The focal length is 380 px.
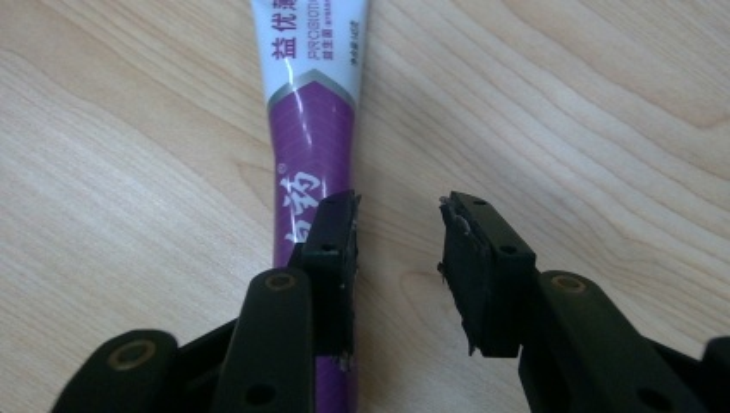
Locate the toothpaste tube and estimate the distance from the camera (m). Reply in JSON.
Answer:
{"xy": [312, 129], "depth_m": 0.119}

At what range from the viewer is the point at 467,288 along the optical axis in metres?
0.086

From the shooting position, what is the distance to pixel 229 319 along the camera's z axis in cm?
14.2

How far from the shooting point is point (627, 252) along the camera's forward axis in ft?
0.490

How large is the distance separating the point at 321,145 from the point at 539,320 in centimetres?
7.9

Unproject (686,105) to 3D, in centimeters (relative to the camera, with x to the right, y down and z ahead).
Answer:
(13.0, -4.1, 15.0)

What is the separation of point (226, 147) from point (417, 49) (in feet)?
0.272

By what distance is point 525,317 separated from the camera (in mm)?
74

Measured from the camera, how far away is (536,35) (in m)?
0.147

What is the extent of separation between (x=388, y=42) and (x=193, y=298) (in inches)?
4.87

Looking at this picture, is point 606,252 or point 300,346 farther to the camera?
point 606,252

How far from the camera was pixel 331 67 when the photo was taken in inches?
4.83

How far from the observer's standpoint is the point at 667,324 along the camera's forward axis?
0.493 feet

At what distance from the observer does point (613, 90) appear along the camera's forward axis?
149 millimetres

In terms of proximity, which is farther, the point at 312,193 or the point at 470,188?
the point at 470,188

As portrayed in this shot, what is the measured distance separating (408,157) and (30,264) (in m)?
0.148

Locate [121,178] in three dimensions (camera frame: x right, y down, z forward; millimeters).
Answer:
(-92, -11, 141)

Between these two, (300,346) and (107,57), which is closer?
(300,346)
